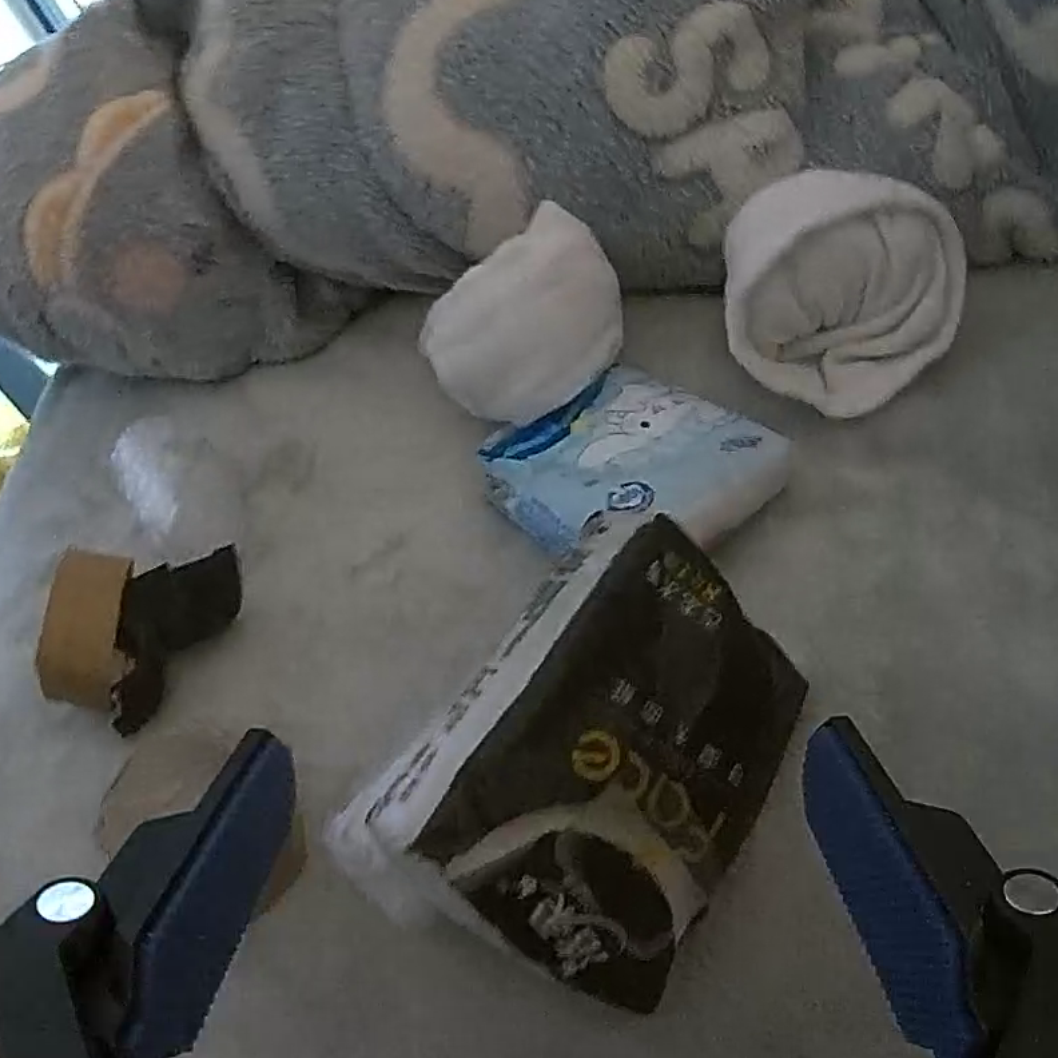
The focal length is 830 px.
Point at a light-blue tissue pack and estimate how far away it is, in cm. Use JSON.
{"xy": [637, 468], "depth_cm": 19.3}
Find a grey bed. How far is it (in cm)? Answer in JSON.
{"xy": [951, 628], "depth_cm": 15.8}
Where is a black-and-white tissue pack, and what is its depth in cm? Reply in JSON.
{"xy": [591, 788], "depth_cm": 12.4}
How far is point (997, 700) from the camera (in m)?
0.144
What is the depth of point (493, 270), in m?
0.223
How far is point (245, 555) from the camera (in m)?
0.245
